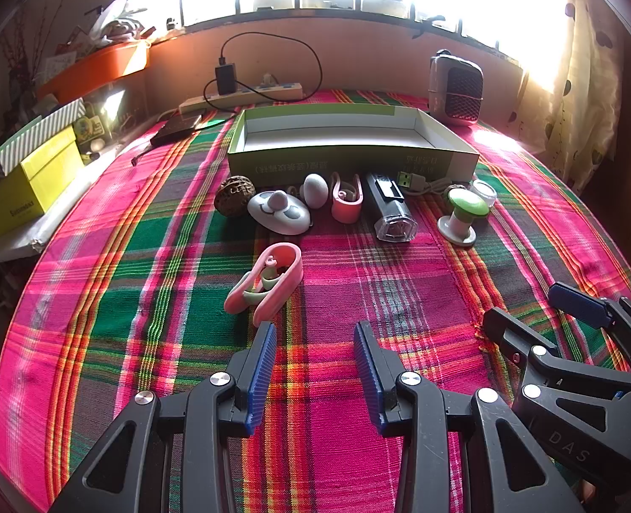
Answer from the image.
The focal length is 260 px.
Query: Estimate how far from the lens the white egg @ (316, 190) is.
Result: 0.182 m
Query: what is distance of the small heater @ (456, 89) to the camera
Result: 0.332 m
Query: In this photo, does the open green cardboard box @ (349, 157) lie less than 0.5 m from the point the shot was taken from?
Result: Yep
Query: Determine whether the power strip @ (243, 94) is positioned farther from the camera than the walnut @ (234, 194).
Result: Yep
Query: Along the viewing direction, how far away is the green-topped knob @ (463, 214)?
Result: 0.162 m
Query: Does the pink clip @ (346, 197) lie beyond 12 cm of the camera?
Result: Yep
